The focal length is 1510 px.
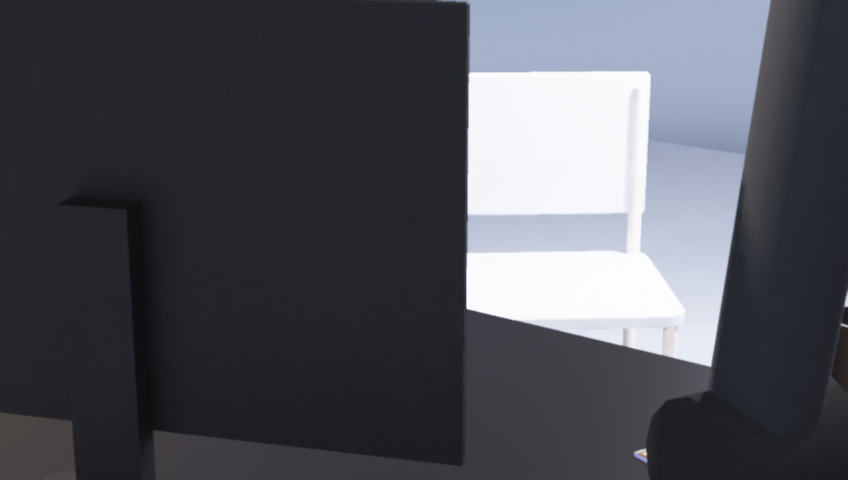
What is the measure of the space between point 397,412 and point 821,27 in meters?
0.42

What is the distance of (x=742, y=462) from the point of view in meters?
0.96

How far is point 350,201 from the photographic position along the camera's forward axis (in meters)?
1.07

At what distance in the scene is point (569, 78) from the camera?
3.13m

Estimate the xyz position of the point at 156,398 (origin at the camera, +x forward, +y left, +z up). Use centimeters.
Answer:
(115.4, 20.5, -12.1)

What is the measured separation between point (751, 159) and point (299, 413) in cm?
39.3

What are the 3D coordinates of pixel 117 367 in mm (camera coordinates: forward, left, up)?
(1125, 228, -95)

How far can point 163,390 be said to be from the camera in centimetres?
115.1

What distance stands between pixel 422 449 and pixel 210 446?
1.075 ft

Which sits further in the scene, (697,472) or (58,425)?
(58,425)

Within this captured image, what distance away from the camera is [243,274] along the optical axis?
1.11 meters

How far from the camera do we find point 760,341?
96.0 cm

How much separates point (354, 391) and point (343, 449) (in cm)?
4.8

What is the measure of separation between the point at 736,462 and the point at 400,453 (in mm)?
262

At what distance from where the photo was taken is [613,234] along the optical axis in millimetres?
5042

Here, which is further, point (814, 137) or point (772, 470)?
point (772, 470)

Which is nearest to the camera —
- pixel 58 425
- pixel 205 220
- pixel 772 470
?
pixel 772 470

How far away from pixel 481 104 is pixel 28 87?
81.50 inches

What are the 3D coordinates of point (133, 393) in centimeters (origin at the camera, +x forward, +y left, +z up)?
(112.7, 21.7, -11.5)

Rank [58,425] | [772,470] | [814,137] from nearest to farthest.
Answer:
[814,137] → [772,470] → [58,425]

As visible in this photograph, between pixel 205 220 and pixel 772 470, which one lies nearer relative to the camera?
pixel 772 470

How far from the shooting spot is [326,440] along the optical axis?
1.12 m

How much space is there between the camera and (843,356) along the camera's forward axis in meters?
1.38
